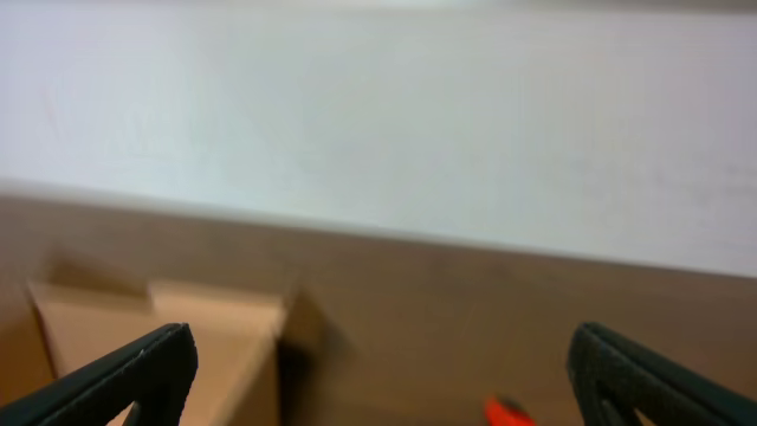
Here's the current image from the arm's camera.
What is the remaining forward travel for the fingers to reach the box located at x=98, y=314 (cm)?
about 15 centimetres
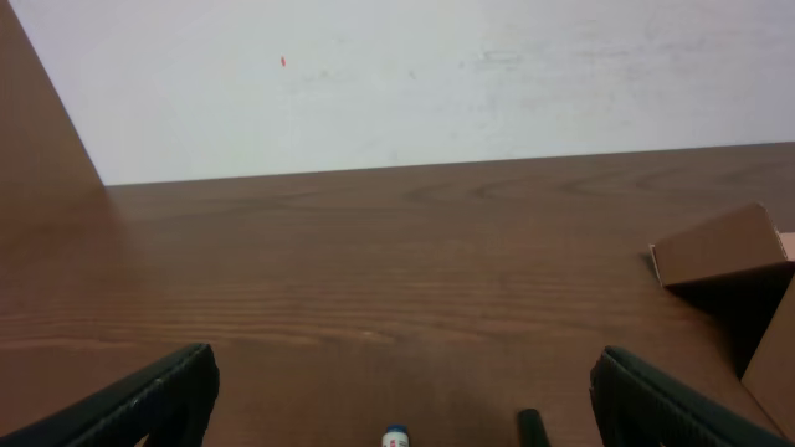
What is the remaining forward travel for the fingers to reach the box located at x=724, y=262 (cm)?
about 16 centimetres
